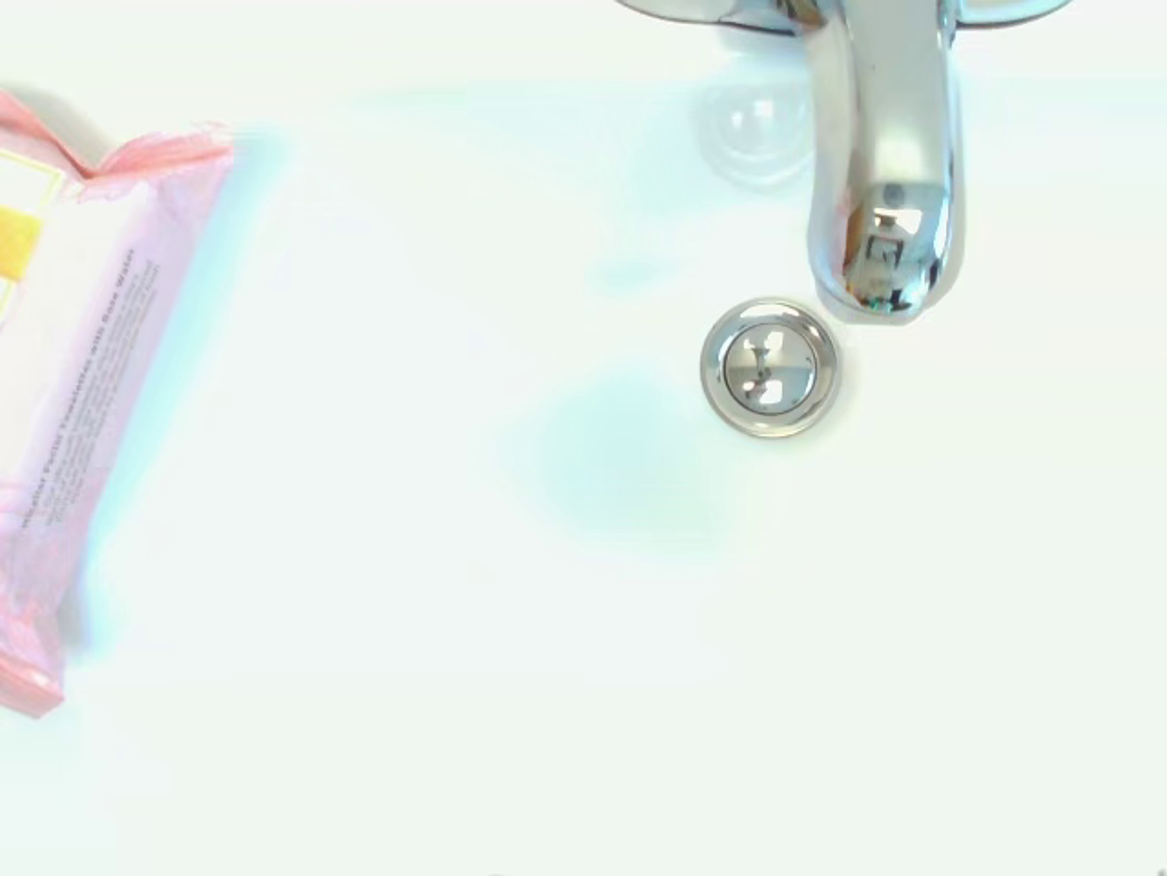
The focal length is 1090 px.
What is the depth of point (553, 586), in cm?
47.7
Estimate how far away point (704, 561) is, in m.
0.475
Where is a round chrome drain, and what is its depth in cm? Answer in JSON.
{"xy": [768, 356], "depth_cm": 47.7}
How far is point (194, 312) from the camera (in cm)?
49.1
